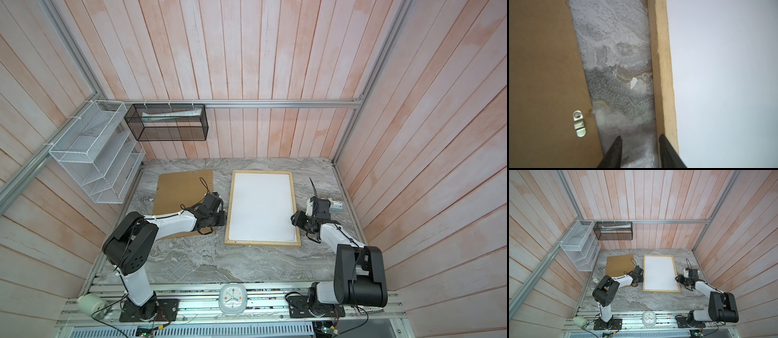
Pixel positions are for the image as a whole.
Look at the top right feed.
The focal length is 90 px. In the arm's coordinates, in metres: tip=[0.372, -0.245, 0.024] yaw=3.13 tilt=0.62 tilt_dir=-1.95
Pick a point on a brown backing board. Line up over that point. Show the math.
Brown backing board: pixel (545, 72)
Going straight down, the gripper lands at: (637, 136)
Error right in the image ≈ -0.089 m
Error up in the image ≈ 0.063 m
Image right, in the arm's axes = (cos(yaw), sin(yaw)) = (cos(3.13), sin(3.13)) = (-1.000, 0.012)
Image up, in the arm's axes = (-sin(yaw), cos(yaw)) = (-0.012, -1.000)
Move = error right × image right + error up × image up = -0.089 × (-1.000, 0.012) + 0.063 × (-0.012, -1.000) = (0.088, -0.064) m
Goal = tip + move = (0.372, -0.245) + (0.088, -0.064) = (0.460, -0.309) m
Length of the move = √(0.088² + (-0.064)²) = 0.109 m
Already lined up (within 0.02 m)? 0.109 ≥ 0.02, so no
